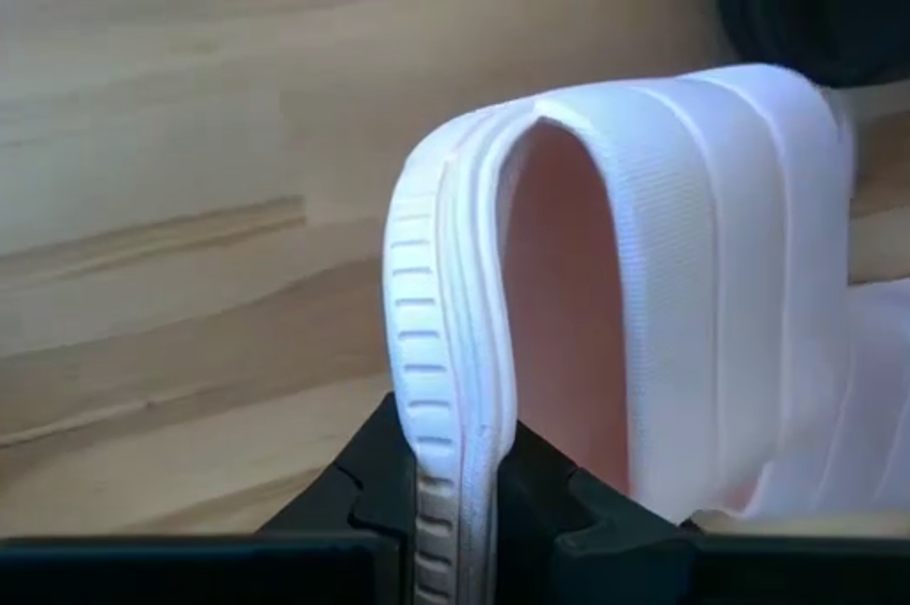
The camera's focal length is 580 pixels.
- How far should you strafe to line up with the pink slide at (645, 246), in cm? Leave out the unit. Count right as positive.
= 3.6
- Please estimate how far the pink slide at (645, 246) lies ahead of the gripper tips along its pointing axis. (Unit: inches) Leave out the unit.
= 0.3
